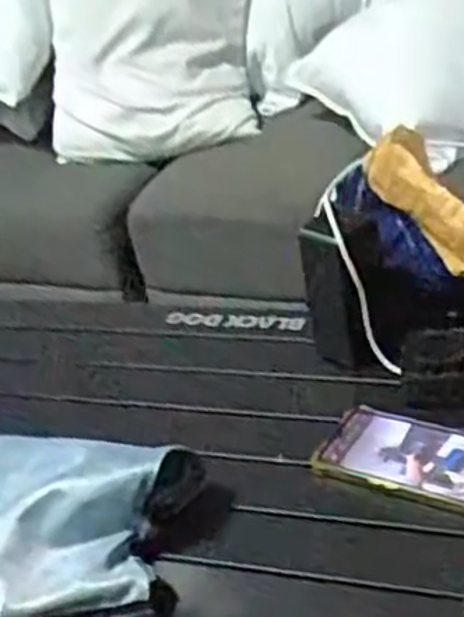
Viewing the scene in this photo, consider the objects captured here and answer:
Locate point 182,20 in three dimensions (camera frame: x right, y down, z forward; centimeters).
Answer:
(-6.8, -41.9, 144.1)

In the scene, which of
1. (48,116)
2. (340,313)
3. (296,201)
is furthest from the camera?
(48,116)

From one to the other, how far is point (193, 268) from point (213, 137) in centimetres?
22.0

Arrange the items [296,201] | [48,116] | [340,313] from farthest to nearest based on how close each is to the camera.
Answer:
[48,116]
[296,201]
[340,313]

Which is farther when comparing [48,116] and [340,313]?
[48,116]

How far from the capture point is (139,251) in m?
1.367

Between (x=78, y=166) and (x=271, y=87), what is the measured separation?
0.342 meters

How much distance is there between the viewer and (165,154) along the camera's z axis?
144.9cm

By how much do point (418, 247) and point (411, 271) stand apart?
0.023m

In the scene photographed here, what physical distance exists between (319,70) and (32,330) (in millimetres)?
589

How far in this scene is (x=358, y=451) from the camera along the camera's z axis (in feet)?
2.262

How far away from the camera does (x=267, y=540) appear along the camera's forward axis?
63.9cm

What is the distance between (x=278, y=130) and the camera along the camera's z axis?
57.71 inches

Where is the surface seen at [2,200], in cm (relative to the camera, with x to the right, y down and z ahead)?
(-35.7, -16.1, 149.5)

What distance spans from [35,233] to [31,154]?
0.121m

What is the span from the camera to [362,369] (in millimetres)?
829

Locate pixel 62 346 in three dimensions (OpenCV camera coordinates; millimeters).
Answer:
(-173, 43, 939)

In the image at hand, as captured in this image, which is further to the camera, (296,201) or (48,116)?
(48,116)

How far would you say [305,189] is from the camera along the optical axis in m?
1.429

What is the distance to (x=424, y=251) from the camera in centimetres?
81.3

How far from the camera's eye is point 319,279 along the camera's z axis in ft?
2.573

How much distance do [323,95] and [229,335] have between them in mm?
551
